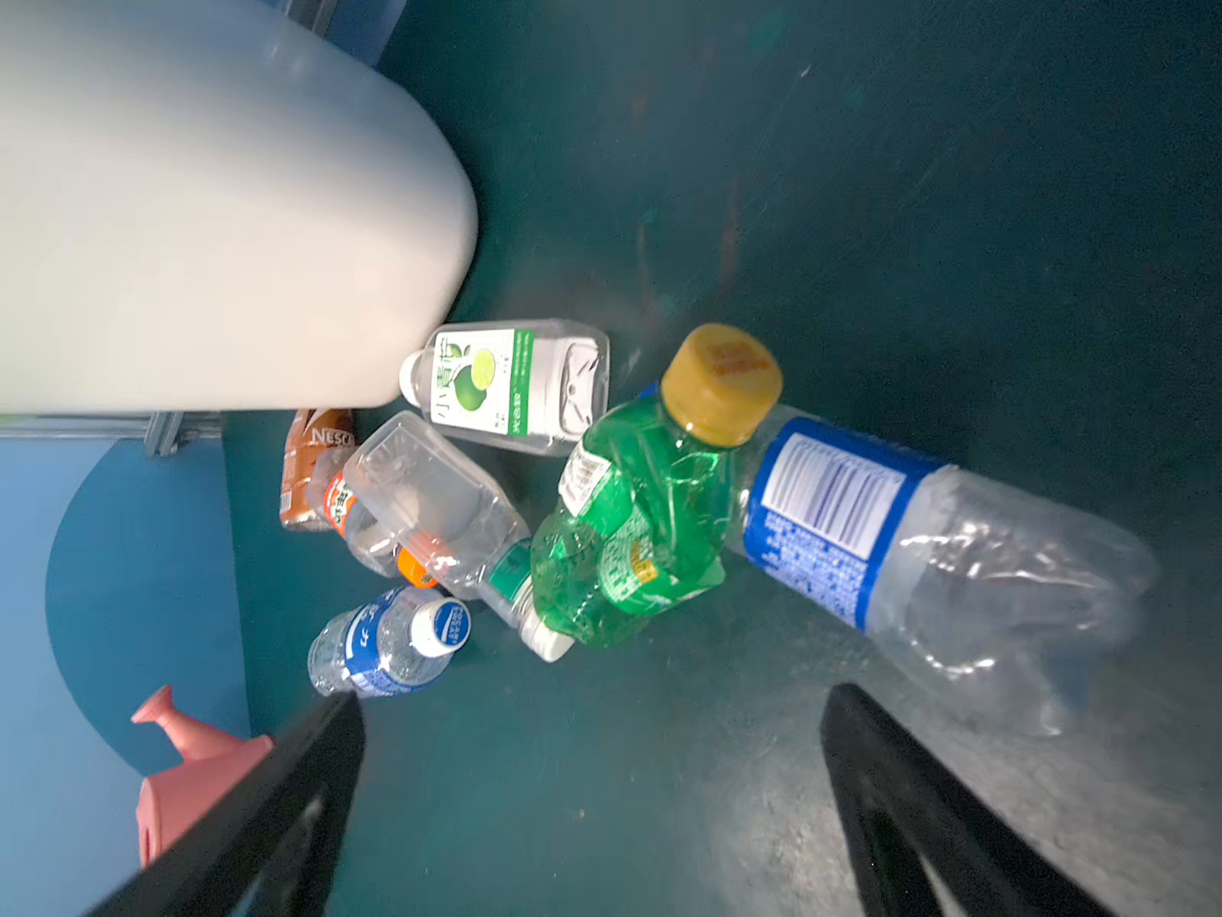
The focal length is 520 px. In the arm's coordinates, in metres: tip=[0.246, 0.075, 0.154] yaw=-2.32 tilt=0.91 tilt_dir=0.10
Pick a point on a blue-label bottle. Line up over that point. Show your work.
Blue-label bottle: at (874, 548)
Where the gripper would land: (832, 587)
Gap right in the picture ≈ 0.029 m
Gap up in the picture ≈ 0.023 m
Picture right, in the arm's axes = (cos(yaw), sin(yaw)) = (cos(-2.32), sin(-2.32)) = (-0.681, -0.732)
Picture up, in the arm's axes = (-sin(yaw), cos(yaw)) = (0.732, -0.681)
Move = gap right * picture right + gap up * picture up = 0.029 * (-0.681, -0.732) + 0.023 * (0.732, -0.681) = (-0.003, -0.037) m
New position = tip + move = (0.246, 0.075) + (-0.003, -0.037) = (0.243, 0.038) m
Distance to move = sqrt((-0.003)^2 + (-0.037)^2) = 0.037 m
Lined up to begin with (within 0.02 m)? 0.037 >= 0.02, so no
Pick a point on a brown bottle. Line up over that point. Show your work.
Brown bottle: at (309, 483)
Where the gripper would land: (832, 587)
Gap right in the picture ≈ -0.363 m
Gap up in the picture ≈ 0.032 m
Picture right, in the arm's axes = (cos(yaw), sin(yaw)) = (cos(-2.32), sin(-2.32)) = (-0.681, -0.732)
Picture up, in the arm's axes = (-sin(yaw), cos(yaw)) = (0.732, -0.681)
Move = gap right * picture right + gap up * picture up = -0.363 * (-0.681, -0.732) + 0.032 * (0.732, -0.681) = (0.271, 0.244) m
New position = tip + move = (0.246, 0.075) + (0.271, 0.244) = (0.517, 0.319) m
Distance to move = sqrt(0.271^2 + 0.244^2) = 0.365 m
Lined up to begin with (within 0.02 m)? 0.365 >= 0.02, so no
